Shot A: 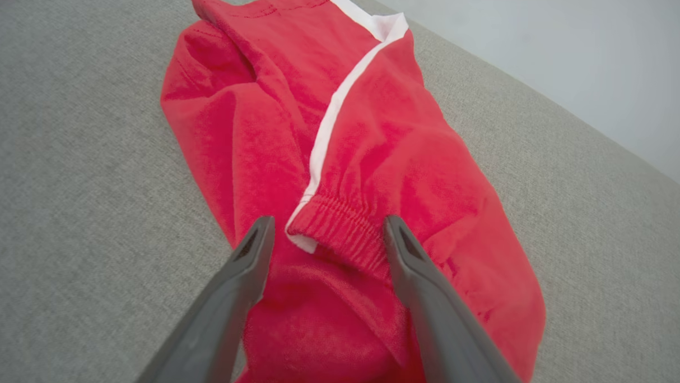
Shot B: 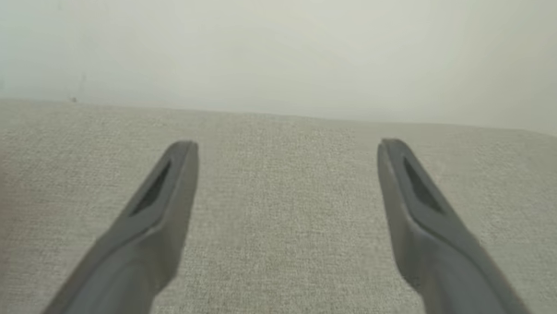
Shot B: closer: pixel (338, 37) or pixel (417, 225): pixel (417, 225)
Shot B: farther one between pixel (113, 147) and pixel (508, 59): pixel (508, 59)
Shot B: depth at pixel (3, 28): 52 cm
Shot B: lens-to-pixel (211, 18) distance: 52 cm
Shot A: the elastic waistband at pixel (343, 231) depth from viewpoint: 11 cm
